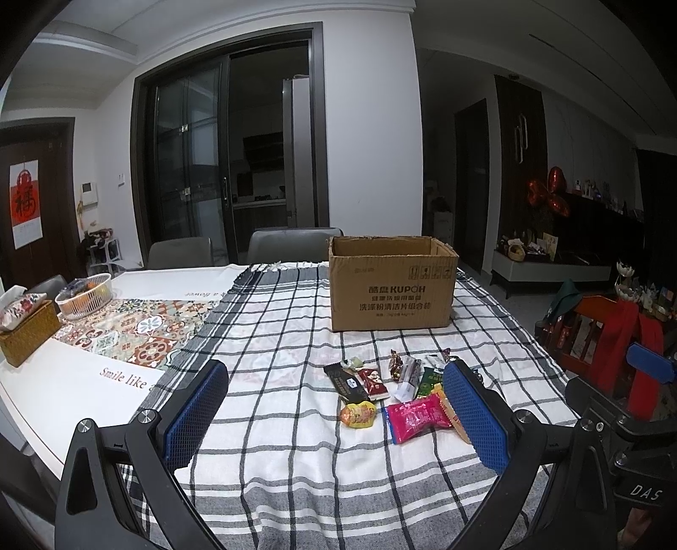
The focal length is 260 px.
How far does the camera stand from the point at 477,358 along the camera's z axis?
1.274ft

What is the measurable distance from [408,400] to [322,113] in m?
1.594

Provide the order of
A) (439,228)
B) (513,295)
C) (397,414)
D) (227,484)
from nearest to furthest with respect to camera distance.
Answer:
(227,484) < (397,414) < (513,295) < (439,228)

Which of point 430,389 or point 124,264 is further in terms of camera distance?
point 124,264

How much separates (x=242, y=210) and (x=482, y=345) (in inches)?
143.78

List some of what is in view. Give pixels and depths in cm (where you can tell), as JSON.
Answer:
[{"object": "open cardboard box", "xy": [391, 283], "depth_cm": 44.6}, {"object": "white basket", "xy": [85, 296]}, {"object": "yellow sweet", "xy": [359, 414], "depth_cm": 29.0}, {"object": "dark bar", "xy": [347, 383], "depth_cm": 35.2}, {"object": "pink packet", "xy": [417, 416], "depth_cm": 27.2}, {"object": "tissue box", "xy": [25, 328]}]

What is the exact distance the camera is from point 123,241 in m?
1.656

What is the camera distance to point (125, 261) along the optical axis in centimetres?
172.2

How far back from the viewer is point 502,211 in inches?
85.19

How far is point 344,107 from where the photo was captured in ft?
4.267

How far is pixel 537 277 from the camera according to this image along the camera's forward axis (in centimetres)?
200.6

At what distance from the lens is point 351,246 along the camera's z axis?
567mm

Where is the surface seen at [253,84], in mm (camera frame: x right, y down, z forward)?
(-1080, -2679, 2527)

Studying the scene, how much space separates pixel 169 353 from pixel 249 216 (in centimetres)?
339.4

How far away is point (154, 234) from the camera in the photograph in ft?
5.785

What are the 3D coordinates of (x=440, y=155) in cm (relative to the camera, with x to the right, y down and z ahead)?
(159.5, -200.1, 334.3)

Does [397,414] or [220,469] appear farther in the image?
[397,414]

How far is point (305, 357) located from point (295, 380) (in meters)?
0.057
